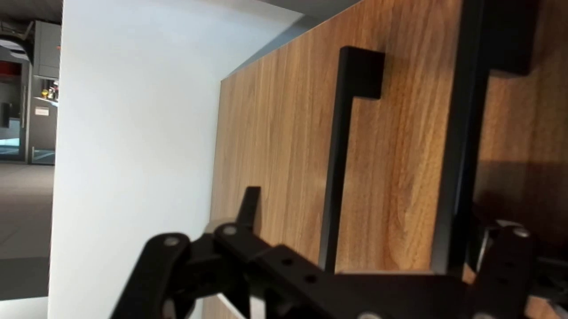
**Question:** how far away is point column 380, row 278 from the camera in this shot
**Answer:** About 9.3 cm

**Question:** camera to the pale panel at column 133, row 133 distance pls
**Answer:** About 68.5 cm

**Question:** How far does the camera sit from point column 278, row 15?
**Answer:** About 78.1 cm

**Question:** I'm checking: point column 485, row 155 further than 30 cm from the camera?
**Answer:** Nope

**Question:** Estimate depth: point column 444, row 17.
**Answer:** About 19.7 cm

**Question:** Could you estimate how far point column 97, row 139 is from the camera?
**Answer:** About 66.1 cm

